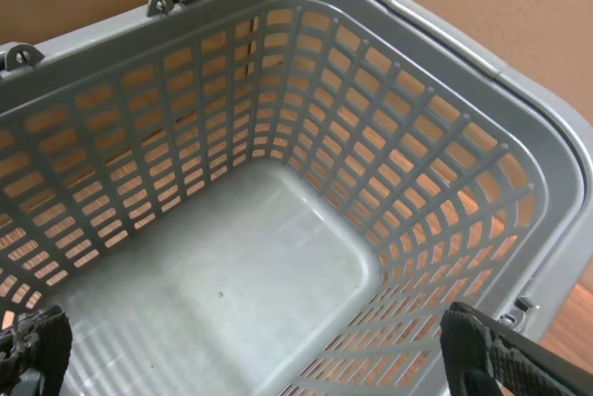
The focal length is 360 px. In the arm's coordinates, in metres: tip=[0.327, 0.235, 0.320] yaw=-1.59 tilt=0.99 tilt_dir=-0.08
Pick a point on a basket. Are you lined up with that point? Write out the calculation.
Basket: pixel (264, 174)
Where the gripper would land, going straight down: (223, 386)
Offset right in the picture ≈ 0.039 m
Offset up in the picture ≈ 0.255 m
Picture right, in the arm's axes = (cos(yaw), sin(yaw)) = (cos(-1.59), sin(-1.59)) = (-0.019, -1.000)
Picture up, in the arm's axes = (-sin(yaw), cos(yaw)) = (1.000, -0.019)
Move = offset right · picture right + offset up · picture up = 0.039 · (-0.019, -1.000) + 0.255 · (1.000, -0.019) = (0.254, -0.044) m
New position = tip + move = (0.327, 0.235) + (0.254, -0.044) = (0.581, 0.191) m
Distance to move = √(0.254² + (-0.044)²) = 0.258 m
Lined up (within 0.02 m)? 0.258 ≥ 0.02, so no
